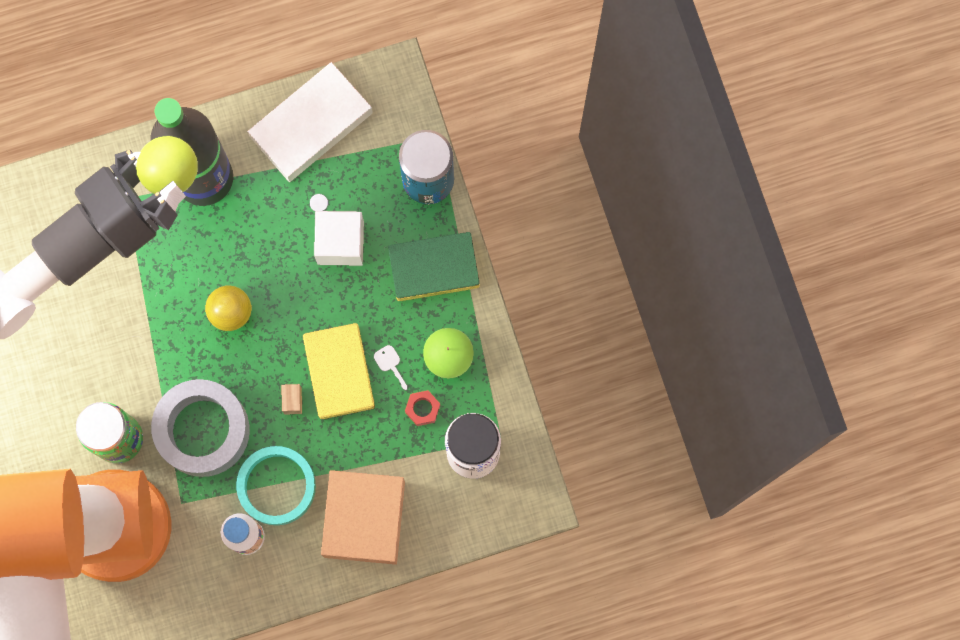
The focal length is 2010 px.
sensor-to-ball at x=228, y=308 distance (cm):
247
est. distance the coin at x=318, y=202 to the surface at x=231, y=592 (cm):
50
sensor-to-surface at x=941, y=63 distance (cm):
344
